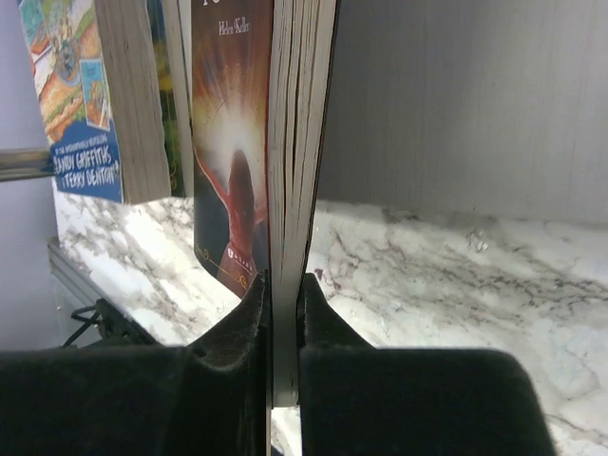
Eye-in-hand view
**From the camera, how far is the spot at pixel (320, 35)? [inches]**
Its depth is about 4 inches.

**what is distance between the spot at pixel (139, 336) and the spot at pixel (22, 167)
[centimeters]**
My estimate is 29 centimeters.

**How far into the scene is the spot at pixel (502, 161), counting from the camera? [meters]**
The depth is 0.13 meters.

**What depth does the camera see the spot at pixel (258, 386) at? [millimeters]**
The spot at pixel (258, 386) sits about 86 millimeters away.

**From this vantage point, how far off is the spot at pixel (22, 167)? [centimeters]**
28 centimeters, roughly.

